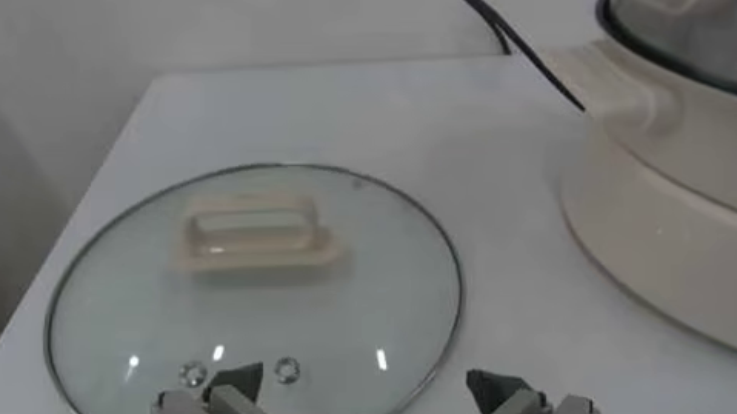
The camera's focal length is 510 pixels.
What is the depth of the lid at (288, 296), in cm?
32.6
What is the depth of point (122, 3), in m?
0.561
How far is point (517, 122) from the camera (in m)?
0.495
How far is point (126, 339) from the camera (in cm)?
30.8
